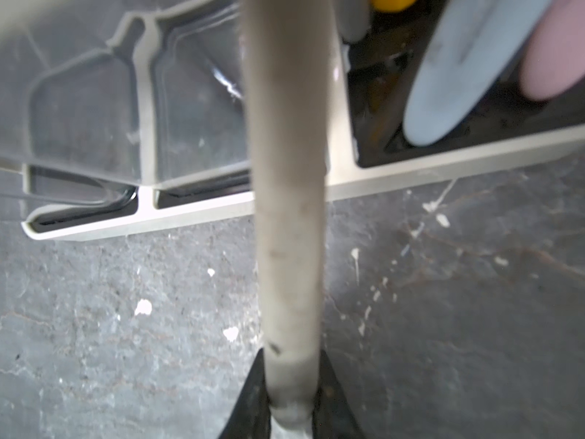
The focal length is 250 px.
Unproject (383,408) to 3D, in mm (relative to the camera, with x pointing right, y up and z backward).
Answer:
(34, -66, -92)

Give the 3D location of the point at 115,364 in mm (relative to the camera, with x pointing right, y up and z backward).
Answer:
(-96, -73, -134)

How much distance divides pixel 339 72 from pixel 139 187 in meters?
0.100

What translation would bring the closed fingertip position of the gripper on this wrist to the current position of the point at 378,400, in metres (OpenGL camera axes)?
(0.031, -0.013, 0.003)

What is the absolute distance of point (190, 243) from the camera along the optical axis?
119mm

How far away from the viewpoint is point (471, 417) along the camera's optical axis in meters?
0.083

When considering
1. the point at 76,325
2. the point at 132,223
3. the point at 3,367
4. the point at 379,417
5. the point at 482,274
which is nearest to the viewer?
the point at 379,417

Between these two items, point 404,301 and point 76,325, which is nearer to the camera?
point 404,301

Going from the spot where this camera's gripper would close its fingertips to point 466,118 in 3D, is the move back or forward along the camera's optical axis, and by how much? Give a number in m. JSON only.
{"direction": "back", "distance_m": 0.017}

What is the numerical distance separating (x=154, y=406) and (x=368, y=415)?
0.118m

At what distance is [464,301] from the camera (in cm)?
8.4

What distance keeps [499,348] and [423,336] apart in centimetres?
2.3

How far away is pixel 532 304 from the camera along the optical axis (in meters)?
0.078

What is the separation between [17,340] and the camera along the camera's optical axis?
16.1cm

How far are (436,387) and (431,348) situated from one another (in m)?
0.013

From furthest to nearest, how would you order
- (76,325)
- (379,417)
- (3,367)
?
1. (3,367)
2. (76,325)
3. (379,417)

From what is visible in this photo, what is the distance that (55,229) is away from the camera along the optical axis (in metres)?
0.133

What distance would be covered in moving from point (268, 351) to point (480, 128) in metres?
0.088

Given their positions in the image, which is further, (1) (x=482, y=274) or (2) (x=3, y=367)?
(2) (x=3, y=367)

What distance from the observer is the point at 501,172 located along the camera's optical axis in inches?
3.17

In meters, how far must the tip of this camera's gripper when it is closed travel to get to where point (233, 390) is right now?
0.040

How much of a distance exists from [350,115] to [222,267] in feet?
0.266

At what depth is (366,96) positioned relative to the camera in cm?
9.0

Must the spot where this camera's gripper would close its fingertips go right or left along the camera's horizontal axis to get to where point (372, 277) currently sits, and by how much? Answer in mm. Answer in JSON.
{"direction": "right", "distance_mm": 28}

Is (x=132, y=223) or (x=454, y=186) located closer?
(x=454, y=186)

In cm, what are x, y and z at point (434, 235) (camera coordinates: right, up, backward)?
(5.1, -0.5, -8.7)

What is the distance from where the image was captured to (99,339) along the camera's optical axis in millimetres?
138
